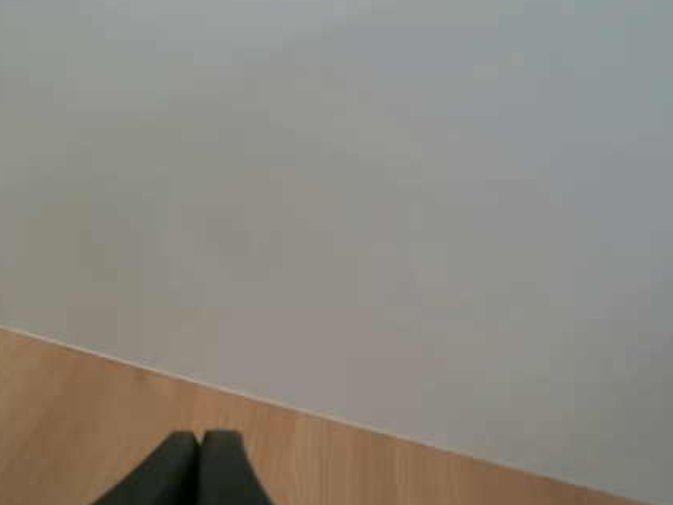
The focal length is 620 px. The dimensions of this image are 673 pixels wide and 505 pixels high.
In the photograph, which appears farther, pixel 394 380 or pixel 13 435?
pixel 394 380

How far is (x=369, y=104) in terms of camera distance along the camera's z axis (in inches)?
15.63

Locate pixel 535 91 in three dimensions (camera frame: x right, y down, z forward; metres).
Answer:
(0.120, -0.097, 0.392)

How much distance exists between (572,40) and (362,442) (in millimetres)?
323

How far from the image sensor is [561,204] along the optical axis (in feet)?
1.387

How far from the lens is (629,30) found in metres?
0.377

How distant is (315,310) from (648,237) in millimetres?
232

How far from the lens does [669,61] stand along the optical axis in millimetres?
384

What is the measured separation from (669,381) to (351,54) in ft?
1.113

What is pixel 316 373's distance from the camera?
1.608ft

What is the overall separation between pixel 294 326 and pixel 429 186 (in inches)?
5.78

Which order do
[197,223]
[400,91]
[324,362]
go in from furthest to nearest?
[324,362], [197,223], [400,91]

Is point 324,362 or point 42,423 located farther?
point 324,362

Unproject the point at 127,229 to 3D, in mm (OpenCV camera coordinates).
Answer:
(-154, -17, 441)

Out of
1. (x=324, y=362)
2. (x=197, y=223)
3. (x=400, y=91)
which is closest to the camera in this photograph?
(x=400, y=91)

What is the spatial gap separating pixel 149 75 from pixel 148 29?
28mm

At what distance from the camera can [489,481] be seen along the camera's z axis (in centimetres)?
50.1

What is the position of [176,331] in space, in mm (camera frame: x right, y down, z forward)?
(-127, 63, 479)

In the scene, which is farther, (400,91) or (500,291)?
(500,291)

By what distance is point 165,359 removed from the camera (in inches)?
19.36

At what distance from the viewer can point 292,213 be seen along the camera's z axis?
0.431m

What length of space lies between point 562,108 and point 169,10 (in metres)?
0.249

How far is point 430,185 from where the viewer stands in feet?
1.375
